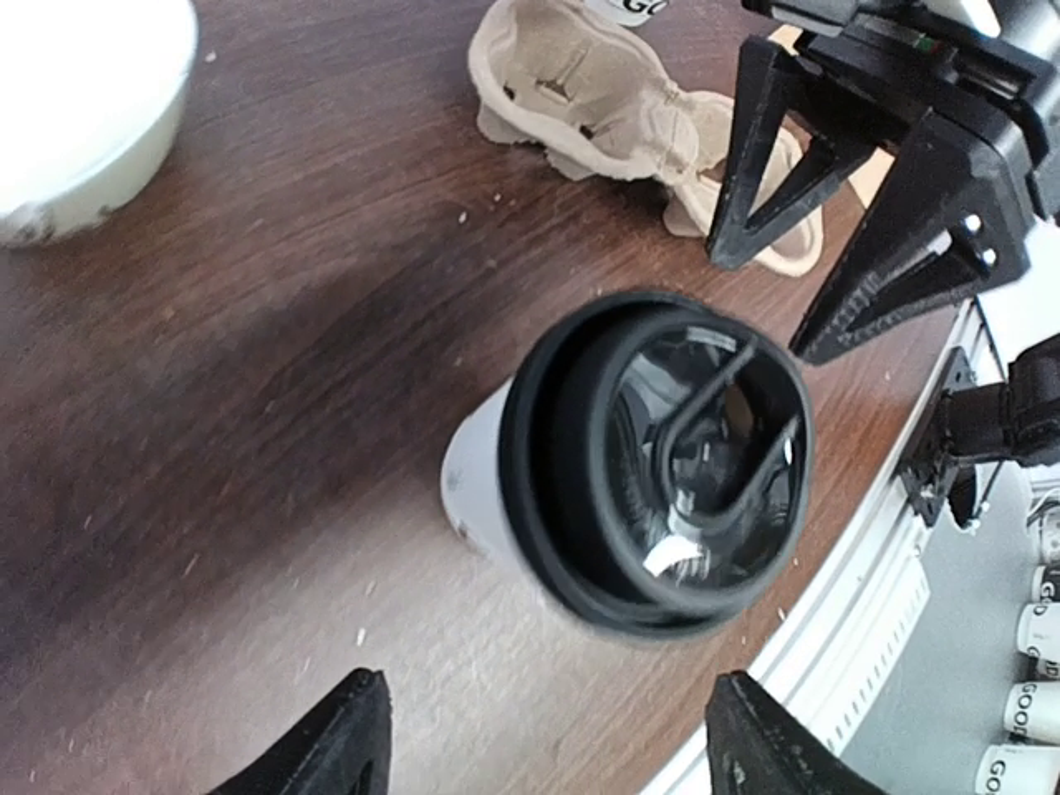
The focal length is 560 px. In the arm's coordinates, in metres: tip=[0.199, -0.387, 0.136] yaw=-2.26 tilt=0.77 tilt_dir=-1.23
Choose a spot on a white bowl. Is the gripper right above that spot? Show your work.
White bowl: at (105, 156)
Spot straight below the gripper: (407, 613)
Gap right in the image ~ -0.121 m
Gap up in the image ~ 0.131 m
Image right, in the arm's axes = (cos(yaw), sin(yaw)) = (cos(-2.26), sin(-2.26)) = (-0.636, -0.772)
Image up, in the arm's axes = (-sin(yaw), cos(yaw)) = (0.772, -0.636)
Move = gap right * image right + gap up * image up = -0.121 * (-0.636, -0.772) + 0.131 * (0.772, -0.636) = (0.178, 0.010) m
New position = tip + move = (0.199, -0.387) + (0.178, 0.010) = (0.377, -0.377) m
Length of the move = sqrt(0.178**2 + 0.010**2) = 0.178 m
Lined up (within 0.02 m)? 0.178 >= 0.02, so no
